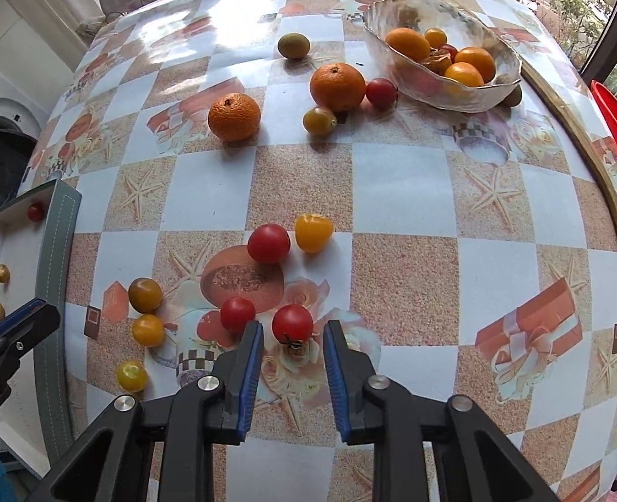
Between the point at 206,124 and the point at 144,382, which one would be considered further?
the point at 206,124

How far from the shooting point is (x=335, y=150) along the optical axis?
179mm

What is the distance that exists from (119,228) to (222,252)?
0.099m

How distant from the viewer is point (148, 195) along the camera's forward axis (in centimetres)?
18.9

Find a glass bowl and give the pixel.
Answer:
[505, 79]

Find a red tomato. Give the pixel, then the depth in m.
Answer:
[269,243], 0.149 m

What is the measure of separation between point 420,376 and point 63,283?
0.283 m

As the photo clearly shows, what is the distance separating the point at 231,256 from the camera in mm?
169

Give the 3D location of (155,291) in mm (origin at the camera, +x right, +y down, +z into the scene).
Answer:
(-94, 25, 155)

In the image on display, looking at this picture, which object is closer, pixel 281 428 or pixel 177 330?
pixel 281 428

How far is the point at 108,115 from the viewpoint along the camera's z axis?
0.227 m

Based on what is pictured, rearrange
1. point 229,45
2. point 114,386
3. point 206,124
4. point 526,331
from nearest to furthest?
point 526,331 < point 114,386 < point 206,124 < point 229,45

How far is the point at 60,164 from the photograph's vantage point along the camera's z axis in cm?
22.3

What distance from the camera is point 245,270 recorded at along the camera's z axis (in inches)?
6.51

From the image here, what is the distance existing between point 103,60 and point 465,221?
0.522 metres

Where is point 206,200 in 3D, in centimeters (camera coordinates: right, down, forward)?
(-6.9, -3.5, 18.1)

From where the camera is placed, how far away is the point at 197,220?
0.584 ft

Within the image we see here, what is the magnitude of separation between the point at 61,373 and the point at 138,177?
186 millimetres

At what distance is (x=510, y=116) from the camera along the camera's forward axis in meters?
0.173
